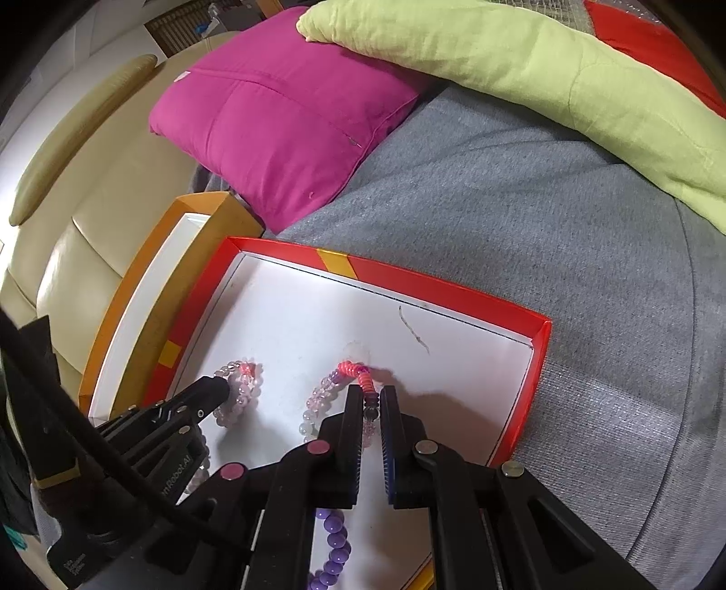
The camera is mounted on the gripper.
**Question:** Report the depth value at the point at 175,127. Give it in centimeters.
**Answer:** 24.2 cm

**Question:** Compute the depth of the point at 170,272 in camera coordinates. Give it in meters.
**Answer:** 0.313 m

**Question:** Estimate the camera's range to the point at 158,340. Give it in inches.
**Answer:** 8.3 in

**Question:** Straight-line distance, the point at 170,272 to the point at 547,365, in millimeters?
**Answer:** 424 mm

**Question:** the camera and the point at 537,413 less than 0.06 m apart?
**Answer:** No

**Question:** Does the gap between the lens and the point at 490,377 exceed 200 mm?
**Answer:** No

